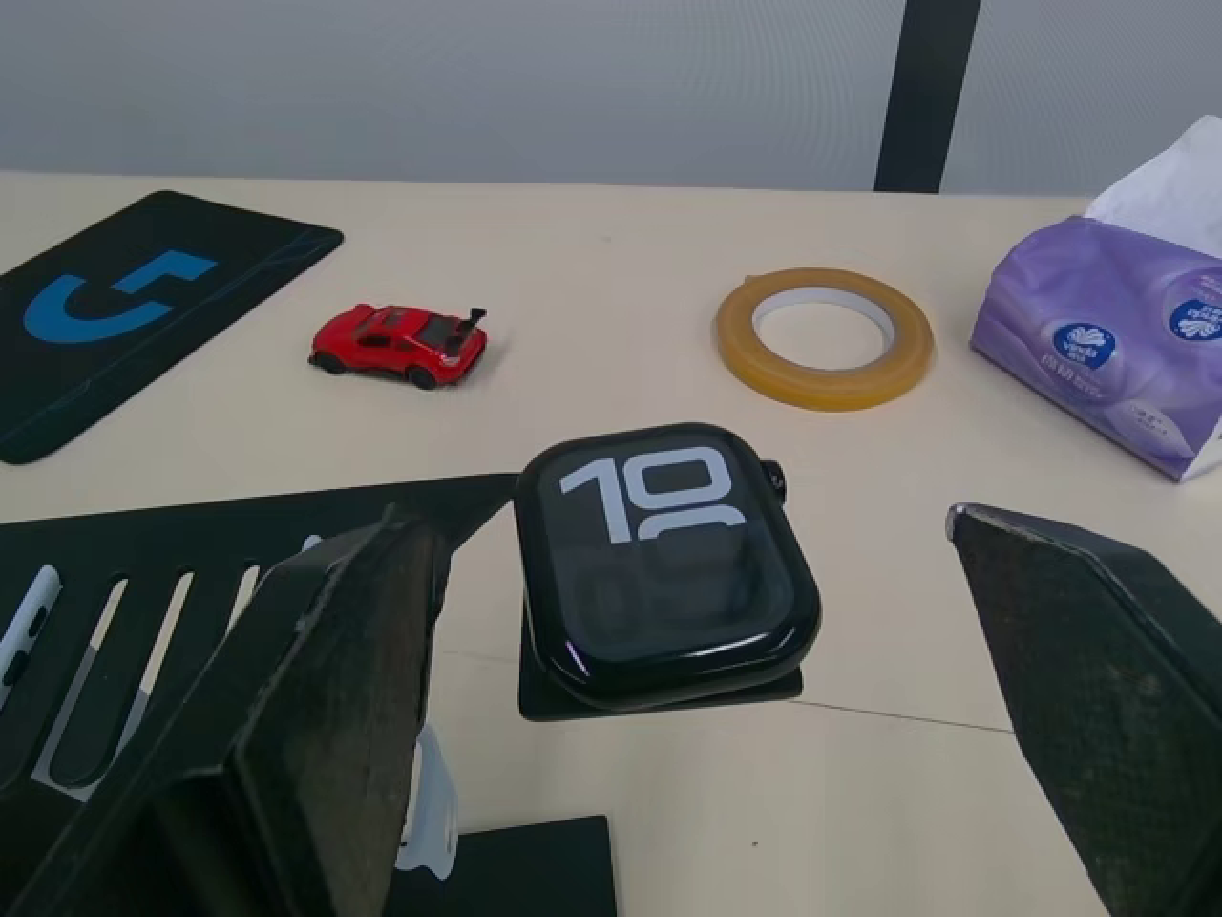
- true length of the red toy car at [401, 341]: 10 cm
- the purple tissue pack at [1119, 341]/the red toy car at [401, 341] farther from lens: the red toy car
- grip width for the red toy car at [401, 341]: 4 cm
